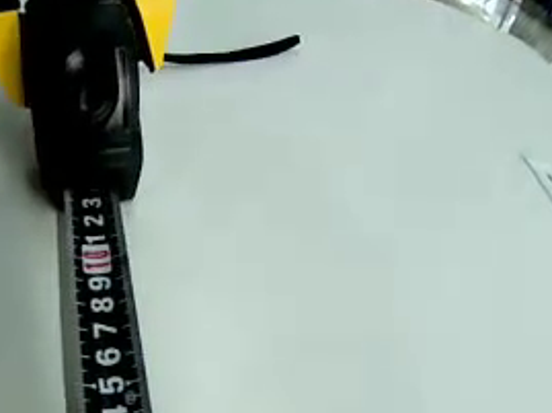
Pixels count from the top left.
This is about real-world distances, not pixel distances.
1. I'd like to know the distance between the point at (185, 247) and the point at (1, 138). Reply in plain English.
A straight line from the point at (185, 247) to the point at (1, 138) would be 5 inches long.
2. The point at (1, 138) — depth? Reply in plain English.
From the viewpoint of this photo, the point at (1, 138) is 8 inches away.
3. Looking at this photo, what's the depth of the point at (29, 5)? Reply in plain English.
In camera coordinates, the point at (29, 5) has a depth of 6 inches.
